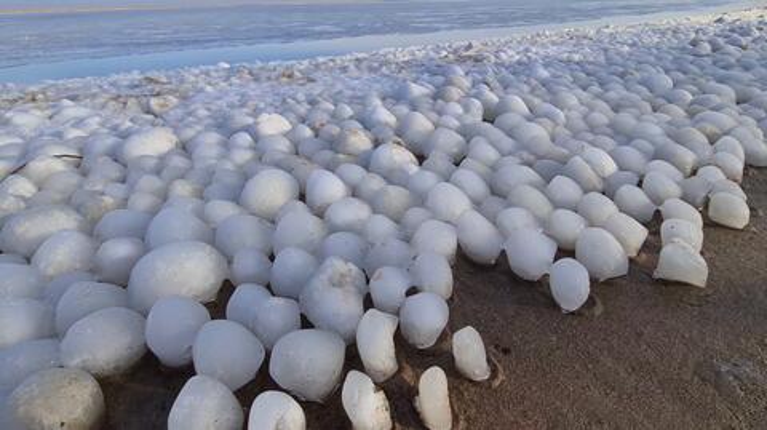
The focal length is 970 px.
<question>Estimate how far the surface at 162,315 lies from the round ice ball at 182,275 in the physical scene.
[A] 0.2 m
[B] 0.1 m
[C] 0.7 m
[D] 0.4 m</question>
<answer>B</answer>
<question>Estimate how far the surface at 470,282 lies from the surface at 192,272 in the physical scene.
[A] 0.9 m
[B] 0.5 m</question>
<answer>B</answer>
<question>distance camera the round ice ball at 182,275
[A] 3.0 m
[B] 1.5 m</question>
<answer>B</answer>
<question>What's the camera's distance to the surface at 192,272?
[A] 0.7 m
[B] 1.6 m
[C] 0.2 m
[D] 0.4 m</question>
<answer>B</answer>
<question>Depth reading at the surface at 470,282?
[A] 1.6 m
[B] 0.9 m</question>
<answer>A</answer>
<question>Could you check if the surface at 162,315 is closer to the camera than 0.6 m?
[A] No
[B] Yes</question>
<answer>A</answer>
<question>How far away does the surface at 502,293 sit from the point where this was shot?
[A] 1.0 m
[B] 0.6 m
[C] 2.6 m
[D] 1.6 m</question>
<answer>D</answer>
